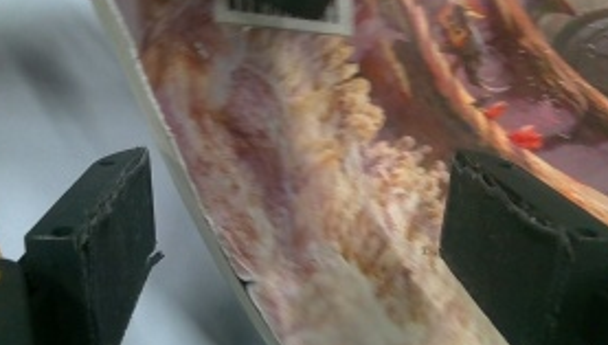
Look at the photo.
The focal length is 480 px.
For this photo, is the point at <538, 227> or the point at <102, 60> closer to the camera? the point at <538, 227>
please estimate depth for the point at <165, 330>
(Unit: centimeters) 11.4 centimeters
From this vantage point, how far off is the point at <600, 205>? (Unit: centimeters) 13.6 centimeters
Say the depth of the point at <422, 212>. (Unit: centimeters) 12.8 centimeters
